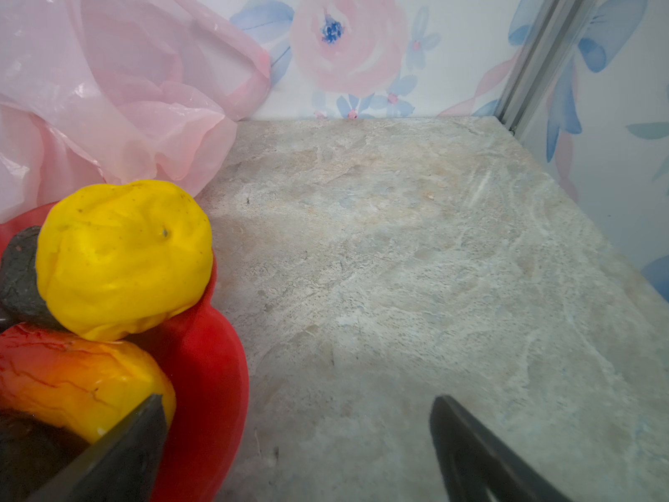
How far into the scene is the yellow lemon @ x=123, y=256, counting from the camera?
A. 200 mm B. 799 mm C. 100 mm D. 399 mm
C
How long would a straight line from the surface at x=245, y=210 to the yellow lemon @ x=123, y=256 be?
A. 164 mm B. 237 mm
A
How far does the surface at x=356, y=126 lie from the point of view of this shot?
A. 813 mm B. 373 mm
B
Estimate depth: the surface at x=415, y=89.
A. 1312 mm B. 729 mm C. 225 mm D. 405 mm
D
